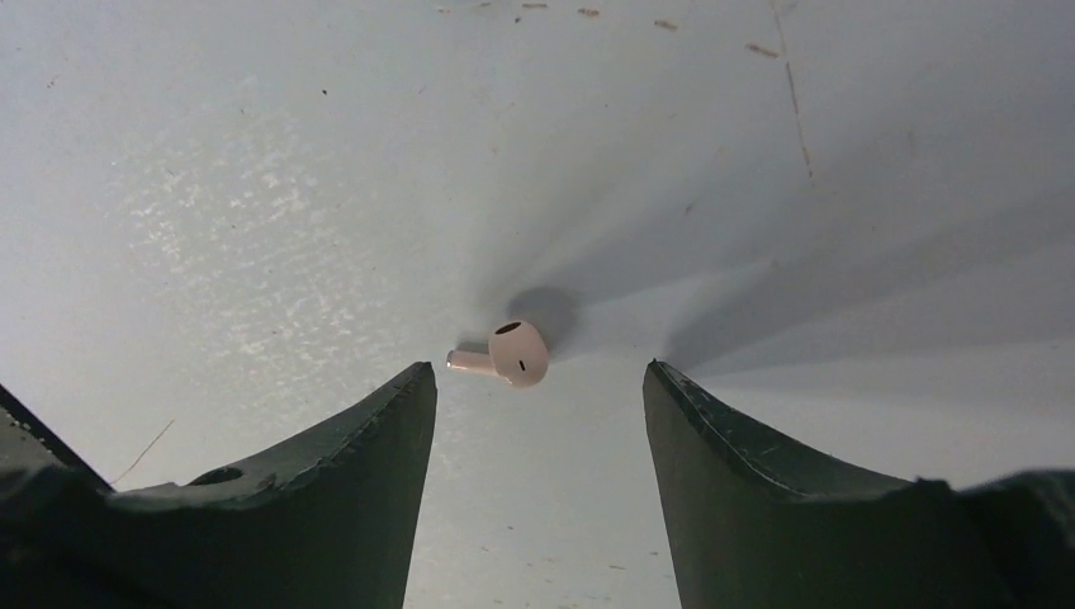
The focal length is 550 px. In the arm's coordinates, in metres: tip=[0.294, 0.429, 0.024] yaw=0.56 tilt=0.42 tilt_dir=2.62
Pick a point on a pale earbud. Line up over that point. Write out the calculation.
Pale earbud: pixel (516, 360)
Going straight down, the gripper lands at: (540, 368)
Offset right in the image ≈ -0.006 m
Offset up in the image ≈ 0.002 m
Image right, in the arm's axes = (cos(yaw), sin(yaw)) = (cos(0.56), sin(0.56)) = (0.847, 0.531)
Image up, in the arm's axes = (-sin(yaw), cos(yaw)) = (-0.531, 0.847)
Move = offset right × image right + offset up × image up = -0.006 × (0.847, 0.531) + 0.002 × (-0.531, 0.847) = (-0.006, -0.001) m
Target = tip + move = (0.294, 0.429) + (-0.006, -0.001) = (0.288, 0.428) m
Distance to move = √((-0.006)² + (-0.001)²) = 0.006 m
Already lined up (within 0.02 m)? 0.006 < 0.02, so yes
